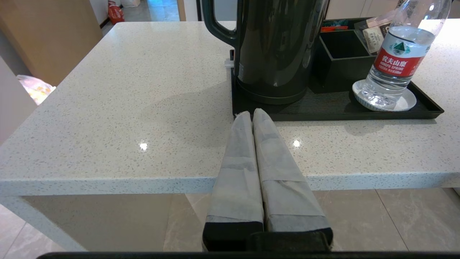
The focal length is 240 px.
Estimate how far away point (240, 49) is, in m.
0.402
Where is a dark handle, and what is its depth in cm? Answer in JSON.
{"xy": [224, 34], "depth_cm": 39.8}
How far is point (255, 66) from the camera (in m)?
0.400
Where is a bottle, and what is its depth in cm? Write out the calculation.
Pixel: (421, 16)
Endpoints: (385, 37), (422, 59)
Size in the image = sqrt((422 - 385)^2 + (59 - 37)^2) = 43 px
Real size ≈ 6.5 cm
Distance from the camera = focal length * real size / size in the image = 240 * 6.5 / 43 = 36.3 cm
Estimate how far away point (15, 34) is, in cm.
169.4
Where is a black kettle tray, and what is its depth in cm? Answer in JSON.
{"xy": [321, 106], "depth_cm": 43.8}
